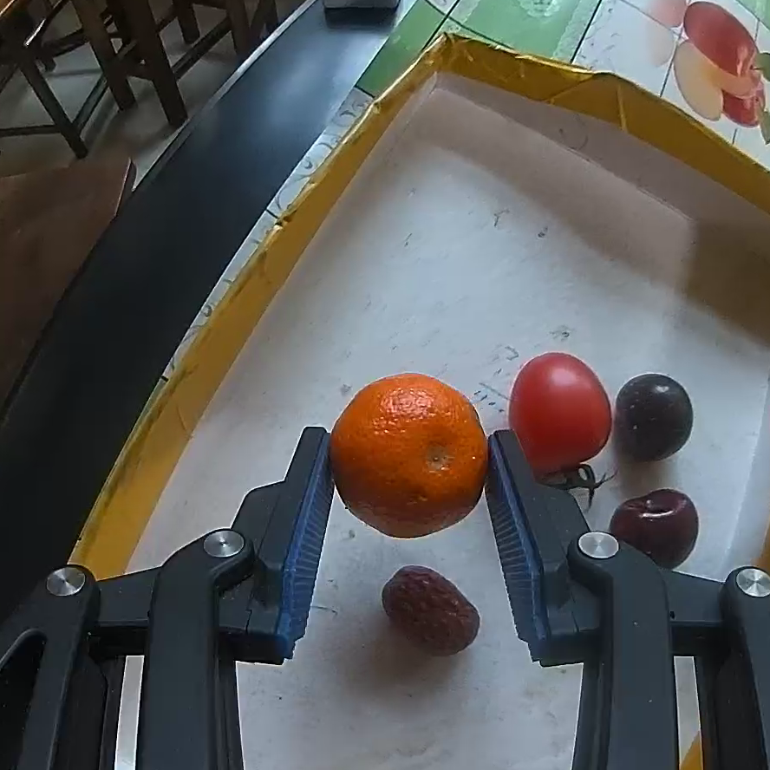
If the mandarin at column 406, row 440 and the red tomato at column 560, row 404 traded places in a tray, with the mandarin at column 406, row 440 moving to where the red tomato at column 560, row 404 is, which way in the image would the mandarin at column 406, row 440 move, left or right?
right
If the mandarin at column 406, row 440 is tapped gently on its left side as the camera sees it, so it shifts a bit, are the red tomato at column 560, row 404 and the mandarin at column 406, row 440 further apart or closer together afterwards?
closer together
